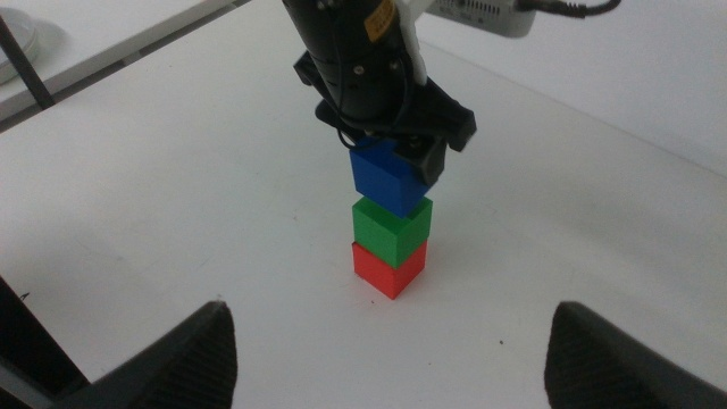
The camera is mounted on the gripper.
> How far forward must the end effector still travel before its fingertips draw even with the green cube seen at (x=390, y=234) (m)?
About 0.285 m.
